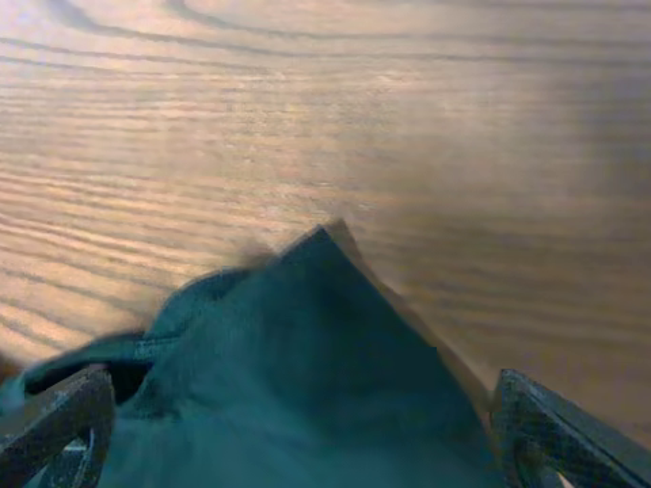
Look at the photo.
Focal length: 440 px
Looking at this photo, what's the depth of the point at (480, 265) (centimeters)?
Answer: 17.6 centimeters
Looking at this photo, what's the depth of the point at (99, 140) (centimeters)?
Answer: 23.8 centimeters
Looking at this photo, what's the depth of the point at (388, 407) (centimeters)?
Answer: 16.7 centimeters
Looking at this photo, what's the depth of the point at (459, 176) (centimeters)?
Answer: 18.8 centimeters
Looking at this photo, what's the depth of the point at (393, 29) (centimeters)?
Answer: 21.6 centimeters
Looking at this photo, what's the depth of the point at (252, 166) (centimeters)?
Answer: 21.2 centimeters
